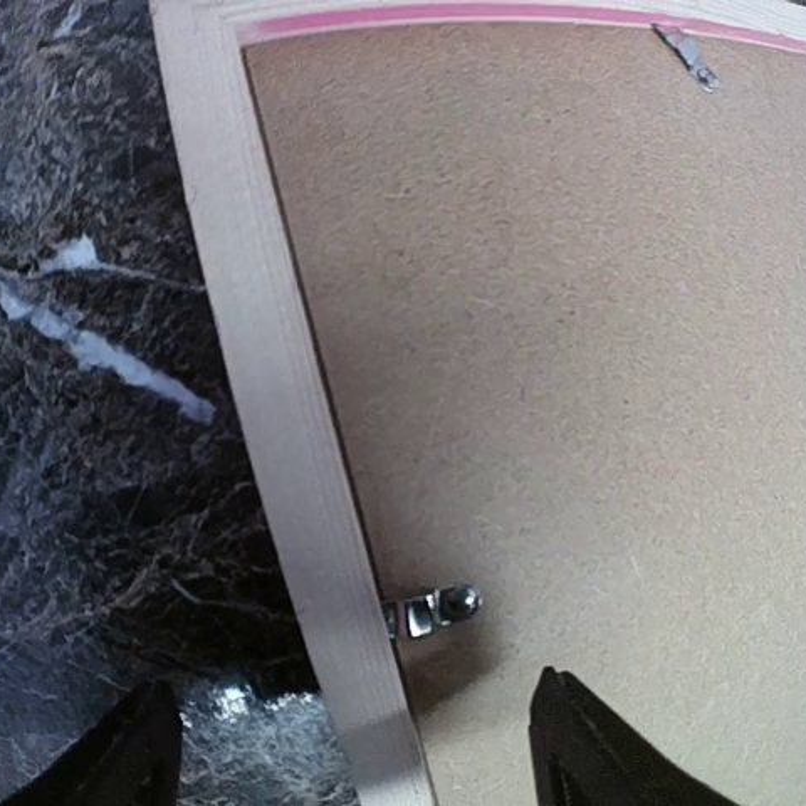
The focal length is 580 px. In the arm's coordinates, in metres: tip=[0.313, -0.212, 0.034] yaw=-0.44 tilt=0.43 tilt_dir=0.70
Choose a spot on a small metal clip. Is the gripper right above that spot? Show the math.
Small metal clip: at (415, 617)
Going straight down, the gripper lands at: (342, 674)
Error right in the image ≈ 0.015 m
Error up in the image ≈ 0.010 m
Image right, in the arm's axes = (cos(yaw), sin(yaw)) = (cos(-0.44), sin(-0.44)) = (0.905, -0.426)
Image up, in the arm's axes = (-sin(yaw), cos(yaw)) = (0.426, 0.905)
Move = error right × image right + error up × image up = 0.015 × (0.905, -0.426) + 0.010 × (0.426, 0.905) = (0.018, 0.003) m
New position = tip + move = (0.313, -0.212) + (0.018, 0.003) = (0.331, -0.209) m
Length of the move = √(0.018² + 0.003²) = 0.018 m
Lined up (within 0.02 m)? 0.018 < 0.02, so yes
